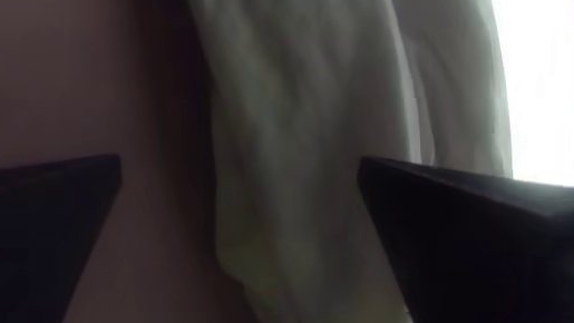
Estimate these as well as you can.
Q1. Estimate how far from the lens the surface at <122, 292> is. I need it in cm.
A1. 14.6 cm.

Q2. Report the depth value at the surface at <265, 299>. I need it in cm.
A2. 17.2 cm.

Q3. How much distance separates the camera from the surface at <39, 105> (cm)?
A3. 11.9 cm.

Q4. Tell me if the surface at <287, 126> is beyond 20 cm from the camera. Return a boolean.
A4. False

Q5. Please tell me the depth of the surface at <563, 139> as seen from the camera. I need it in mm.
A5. 566 mm.

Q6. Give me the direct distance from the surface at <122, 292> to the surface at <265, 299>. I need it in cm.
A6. 6.4 cm.

